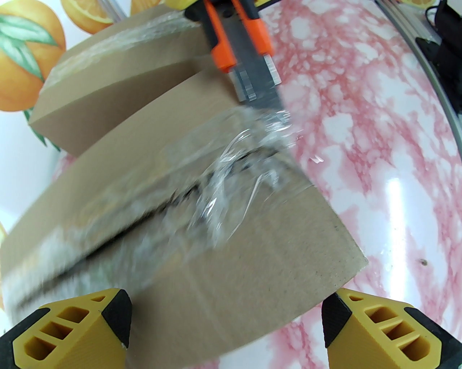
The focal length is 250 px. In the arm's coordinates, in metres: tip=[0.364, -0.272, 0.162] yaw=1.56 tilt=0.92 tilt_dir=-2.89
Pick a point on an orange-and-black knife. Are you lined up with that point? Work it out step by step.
Orange-and-black knife: at (245, 54)
Where the gripper would land if lowered vertically: (212, 297)
Gap right in the picture ~ 0.026 m
Gap up in the picture ~ 0.106 m
Picture right, in the arm's axes = (cos(yaw), sin(yaw)) = (cos(1.56), sin(1.56)) = (0.011, 1.000)
Picture up, in the arm's axes = (-sin(yaw), cos(yaw)) = (-1.000, 0.011)
Move = gap right * picture right + gap up * picture up = 0.026 * (0.011, 1.000) + 0.106 * (-1.000, 0.011) = (-0.106, 0.027) m
Target = tip + move = (0.364, -0.272) + (-0.106, 0.027) = (0.258, -0.245) m
Length of the move = sqrt((-0.106)**2 + 0.027**2) = 0.109 m
Lined up (within 0.02 m)? 0.109 >= 0.02, so no
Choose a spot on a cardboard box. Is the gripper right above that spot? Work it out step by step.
Cardboard box: at (252, 252)
Where the gripper would land if lowered vertically: (212, 297)
Gap right in the picture ~ 0.018 m
Gap up in the picture ~ 0.018 m
Picture right, in the arm's axes = (cos(yaw), sin(yaw)) = (cos(1.56), sin(1.56)) = (0.011, 1.000)
Picture up, in the arm's axes = (-sin(yaw), cos(yaw)) = (-1.000, 0.011)
Move = gap right * picture right + gap up * picture up = 0.018 * (0.011, 1.000) + 0.018 * (-1.000, 0.011) = (-0.018, 0.018) m
Target = tip + move = (0.364, -0.272) + (-0.018, 0.018) = (0.346, -0.254) m
Length of the move = sqrt((-0.018)**2 + 0.018**2) = 0.025 m
Lined up (within 0.02 m)? 0.025 >= 0.02, so no
